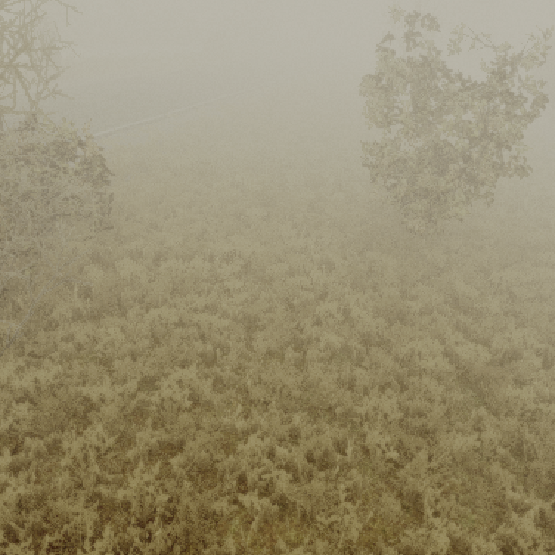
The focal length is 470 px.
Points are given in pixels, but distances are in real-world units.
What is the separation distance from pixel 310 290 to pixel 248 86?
26.7m

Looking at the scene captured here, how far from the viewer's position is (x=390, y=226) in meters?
13.3

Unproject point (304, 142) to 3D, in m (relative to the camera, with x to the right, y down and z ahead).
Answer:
(1.24, -6.03, 20.80)

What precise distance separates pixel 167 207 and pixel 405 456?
30.6ft

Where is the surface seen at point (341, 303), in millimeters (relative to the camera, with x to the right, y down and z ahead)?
(1372, 533, 9945)

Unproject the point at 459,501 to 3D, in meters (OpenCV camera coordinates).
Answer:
(2.51, 3.05, 6.45)

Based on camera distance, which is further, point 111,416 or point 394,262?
point 394,262

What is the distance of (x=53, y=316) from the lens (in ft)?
28.7

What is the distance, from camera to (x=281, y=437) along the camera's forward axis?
23.1ft

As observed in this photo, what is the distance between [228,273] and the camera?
10501 millimetres

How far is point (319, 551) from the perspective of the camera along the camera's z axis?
5.29 metres

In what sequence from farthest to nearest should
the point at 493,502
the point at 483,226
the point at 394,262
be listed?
the point at 483,226 > the point at 394,262 > the point at 493,502

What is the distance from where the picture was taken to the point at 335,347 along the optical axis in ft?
28.6

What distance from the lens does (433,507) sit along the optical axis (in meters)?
6.12

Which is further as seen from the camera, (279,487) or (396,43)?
(396,43)

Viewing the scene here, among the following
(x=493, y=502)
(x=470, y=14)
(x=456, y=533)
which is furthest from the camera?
(x=470, y=14)

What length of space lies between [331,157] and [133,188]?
326 inches

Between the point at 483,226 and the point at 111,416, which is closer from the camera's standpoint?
the point at 111,416
